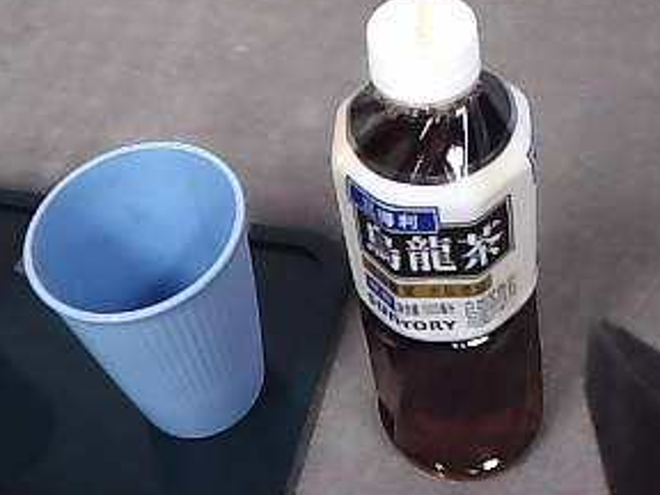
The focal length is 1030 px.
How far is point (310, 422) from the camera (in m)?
0.43
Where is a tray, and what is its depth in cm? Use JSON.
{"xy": [53, 459], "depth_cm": 43.0}
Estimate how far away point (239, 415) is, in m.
0.43
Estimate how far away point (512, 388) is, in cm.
36.7
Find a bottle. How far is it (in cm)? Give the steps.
Position in the image: (436, 138)
Opposite edges: (347, 238), (535, 230)
Span in the image = √((535 − 347)² + (238 − 230)²) = 188 px
Real span ≈ 5.6 cm
Depth = focal length × real span ÷ span in the image = 1030 × 5.6 ÷ 188 = 30.7 cm
